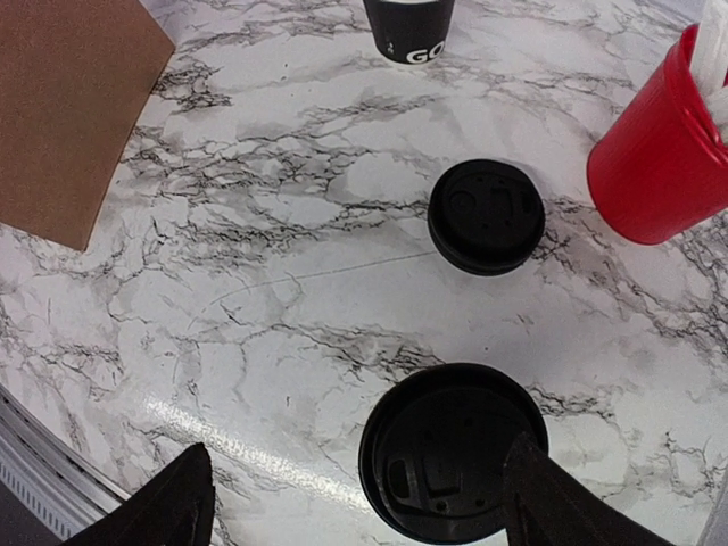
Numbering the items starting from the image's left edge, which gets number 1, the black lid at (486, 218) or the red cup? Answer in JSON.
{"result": "the black lid"}
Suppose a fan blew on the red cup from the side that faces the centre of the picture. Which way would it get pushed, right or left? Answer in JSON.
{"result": "right"}
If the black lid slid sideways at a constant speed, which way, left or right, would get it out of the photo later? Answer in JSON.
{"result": "left"}
